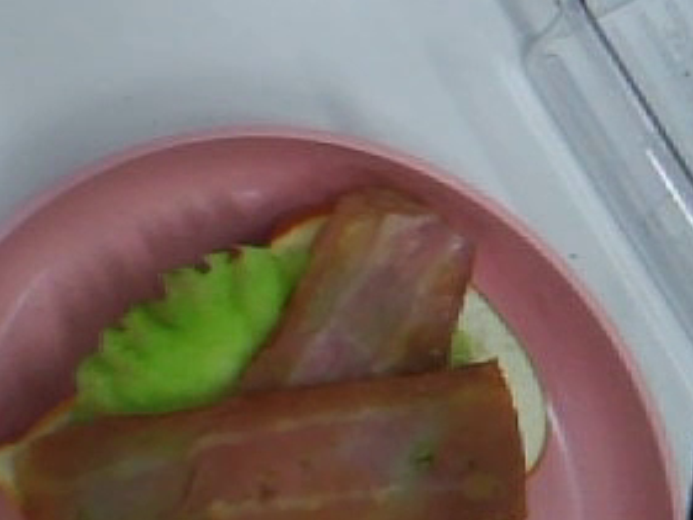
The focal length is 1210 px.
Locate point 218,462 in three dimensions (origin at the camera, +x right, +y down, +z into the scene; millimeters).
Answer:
(-32, 50, 305)

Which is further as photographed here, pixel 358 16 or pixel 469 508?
pixel 358 16

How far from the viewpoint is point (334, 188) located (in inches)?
13.24

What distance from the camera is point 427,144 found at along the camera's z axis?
0.37 meters

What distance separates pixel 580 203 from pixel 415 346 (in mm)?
86

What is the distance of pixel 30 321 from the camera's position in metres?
0.32

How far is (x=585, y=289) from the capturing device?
1.109ft

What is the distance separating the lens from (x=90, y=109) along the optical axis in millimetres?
344

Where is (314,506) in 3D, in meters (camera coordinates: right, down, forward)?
(-0.008, 0.062, 0.309)

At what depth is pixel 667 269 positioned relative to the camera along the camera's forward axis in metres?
0.38

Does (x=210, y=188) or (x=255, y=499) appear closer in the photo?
(x=255, y=499)

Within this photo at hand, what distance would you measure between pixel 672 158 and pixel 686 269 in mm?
57

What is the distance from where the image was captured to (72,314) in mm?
324

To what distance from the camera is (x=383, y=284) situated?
0.32 m

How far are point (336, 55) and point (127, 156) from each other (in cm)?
8.5

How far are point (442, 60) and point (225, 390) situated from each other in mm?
129

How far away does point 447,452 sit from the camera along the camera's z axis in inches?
12.41

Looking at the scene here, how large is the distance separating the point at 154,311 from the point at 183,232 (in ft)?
0.10

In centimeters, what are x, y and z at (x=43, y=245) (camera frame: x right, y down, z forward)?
(-8.0, -0.4, 31.5)

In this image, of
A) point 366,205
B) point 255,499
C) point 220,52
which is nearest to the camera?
point 255,499

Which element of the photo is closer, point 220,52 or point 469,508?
point 469,508

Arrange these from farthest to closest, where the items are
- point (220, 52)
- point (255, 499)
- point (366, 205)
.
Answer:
point (220, 52) > point (366, 205) > point (255, 499)

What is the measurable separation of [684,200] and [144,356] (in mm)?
150
